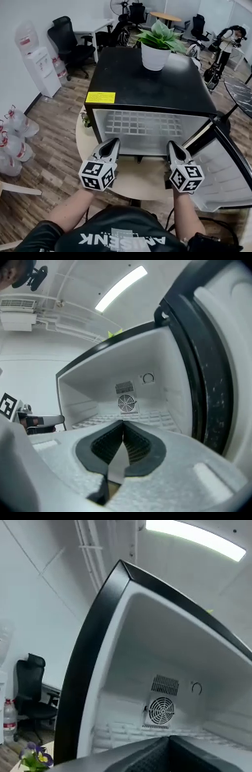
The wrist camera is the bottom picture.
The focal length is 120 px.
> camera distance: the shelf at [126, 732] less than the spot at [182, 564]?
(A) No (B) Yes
B
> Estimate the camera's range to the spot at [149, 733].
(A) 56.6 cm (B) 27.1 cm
B
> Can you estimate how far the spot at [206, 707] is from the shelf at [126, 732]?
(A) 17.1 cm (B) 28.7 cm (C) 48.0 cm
B
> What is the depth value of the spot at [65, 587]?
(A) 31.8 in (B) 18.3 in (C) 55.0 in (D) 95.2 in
D
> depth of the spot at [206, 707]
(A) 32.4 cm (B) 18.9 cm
A
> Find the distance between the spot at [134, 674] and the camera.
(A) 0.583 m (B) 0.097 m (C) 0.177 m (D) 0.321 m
D
